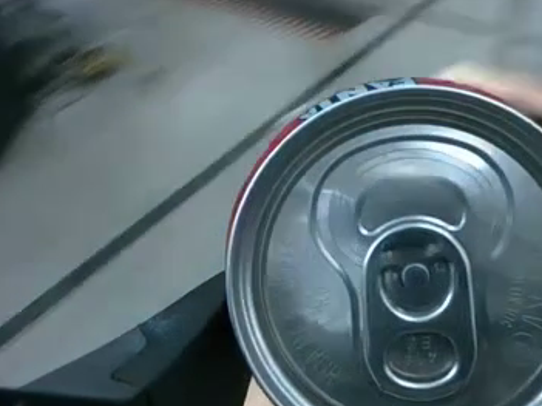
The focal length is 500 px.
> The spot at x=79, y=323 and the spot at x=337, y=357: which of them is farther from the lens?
spot at x=79, y=323
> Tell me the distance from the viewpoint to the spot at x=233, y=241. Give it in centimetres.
7.8
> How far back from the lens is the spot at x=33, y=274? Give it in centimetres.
186.8
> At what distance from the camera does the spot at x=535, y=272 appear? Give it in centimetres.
6.5
